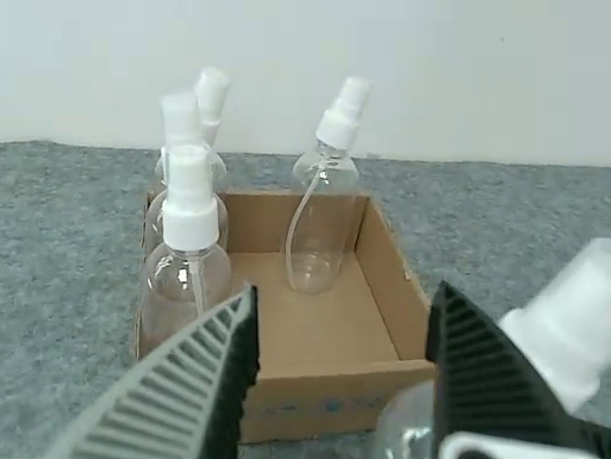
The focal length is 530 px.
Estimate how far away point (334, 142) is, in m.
0.318
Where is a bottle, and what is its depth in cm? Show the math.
Position in the image: (325, 174)
Opposite edges: (292, 180), (357, 188)
Size in pixels = √((357 − 292)² + (188 − 180)²) = 65 px
Physical size ≈ 4.3 cm
Depth = focal length × physical size ÷ size in pixels = 530 × 4.3 ÷ 65 = 35.1 cm
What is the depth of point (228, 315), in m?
0.114
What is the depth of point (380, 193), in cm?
50.6
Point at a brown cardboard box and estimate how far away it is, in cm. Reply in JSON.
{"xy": [344, 347], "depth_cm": 34.3}
